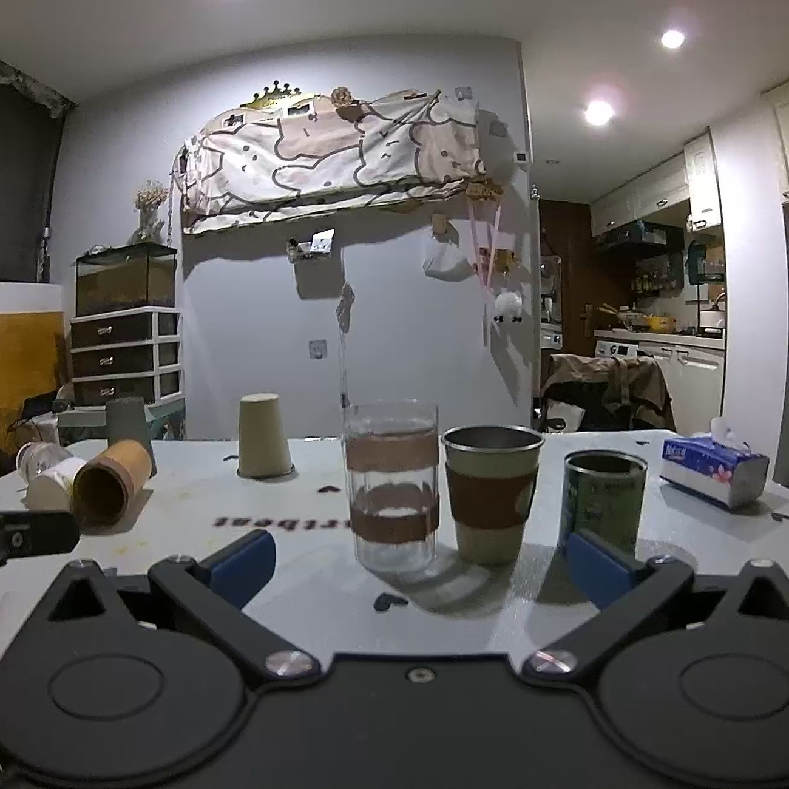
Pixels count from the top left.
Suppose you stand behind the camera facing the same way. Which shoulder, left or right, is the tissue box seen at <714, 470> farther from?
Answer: Left.
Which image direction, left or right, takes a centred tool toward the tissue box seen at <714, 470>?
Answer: Right.
